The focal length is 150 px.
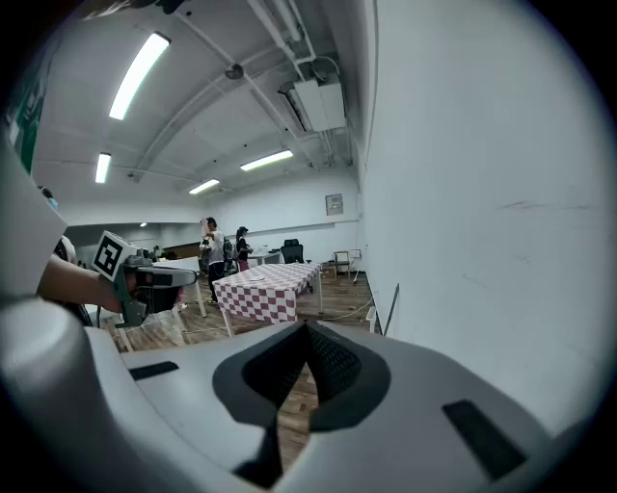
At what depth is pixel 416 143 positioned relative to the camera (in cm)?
43.6

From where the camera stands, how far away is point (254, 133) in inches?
94.13

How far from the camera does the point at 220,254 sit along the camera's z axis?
2.293 m

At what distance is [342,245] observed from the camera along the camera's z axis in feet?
12.717

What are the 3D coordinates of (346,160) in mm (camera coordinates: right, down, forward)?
(1012, -2352, 3345)

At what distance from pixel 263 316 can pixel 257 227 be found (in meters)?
3.801

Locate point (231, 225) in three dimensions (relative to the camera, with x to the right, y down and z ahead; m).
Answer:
(-2.756, -0.915, 4.913)

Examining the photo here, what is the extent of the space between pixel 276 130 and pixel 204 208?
4247 mm

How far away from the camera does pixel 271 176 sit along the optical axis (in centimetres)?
414.2

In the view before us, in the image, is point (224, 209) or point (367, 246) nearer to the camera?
point (367, 246)

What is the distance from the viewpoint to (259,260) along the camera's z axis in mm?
4477

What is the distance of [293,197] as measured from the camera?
410.1cm

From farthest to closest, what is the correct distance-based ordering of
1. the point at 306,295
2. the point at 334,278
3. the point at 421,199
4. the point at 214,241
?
the point at 334,278 > the point at 306,295 > the point at 214,241 > the point at 421,199

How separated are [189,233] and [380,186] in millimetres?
6768

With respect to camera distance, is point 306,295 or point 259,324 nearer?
point 259,324

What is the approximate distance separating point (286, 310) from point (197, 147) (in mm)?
3830

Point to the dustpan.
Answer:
(373, 317)

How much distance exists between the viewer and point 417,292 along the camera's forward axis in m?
0.595
